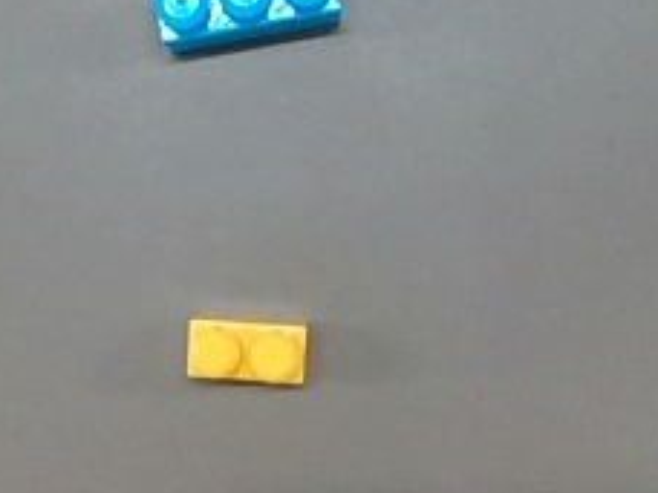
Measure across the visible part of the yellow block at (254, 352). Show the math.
Actual size ≈ 6.1 cm
Edge pixels: (190, 347), (305, 356)
Size in pixels = sqrt((305 - 190)^2 + (356 - 347)^2) = 115 px
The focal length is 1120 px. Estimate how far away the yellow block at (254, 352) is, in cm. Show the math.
Distance = focal length * actual size / size in pixels = 1120 * 6.1 / 115 = 59.4 cm
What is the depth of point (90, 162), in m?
0.619
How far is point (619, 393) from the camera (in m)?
0.627
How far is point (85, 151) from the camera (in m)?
0.618
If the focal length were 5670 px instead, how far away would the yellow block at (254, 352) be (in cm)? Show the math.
Distance = focal length * actual size / size in pixels = 5670 * 6.1 / 115 = 300.8 cm
